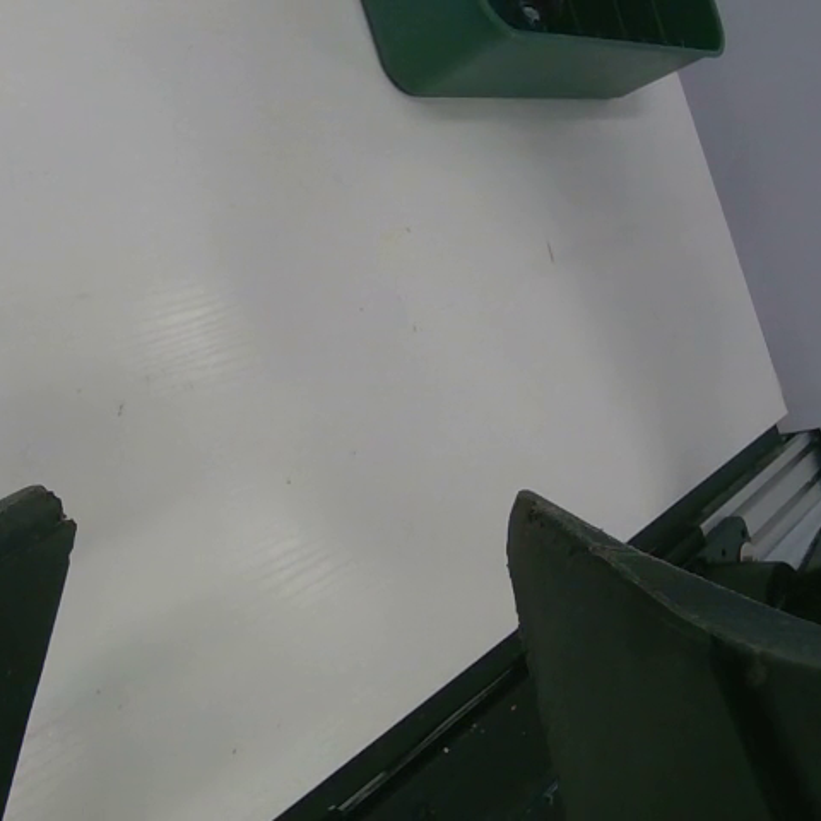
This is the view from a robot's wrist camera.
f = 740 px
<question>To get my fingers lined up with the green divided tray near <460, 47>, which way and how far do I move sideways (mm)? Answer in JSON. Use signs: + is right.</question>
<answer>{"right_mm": 88}</answer>
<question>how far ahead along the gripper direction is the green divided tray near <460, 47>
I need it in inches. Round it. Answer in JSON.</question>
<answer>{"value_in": 14}</answer>
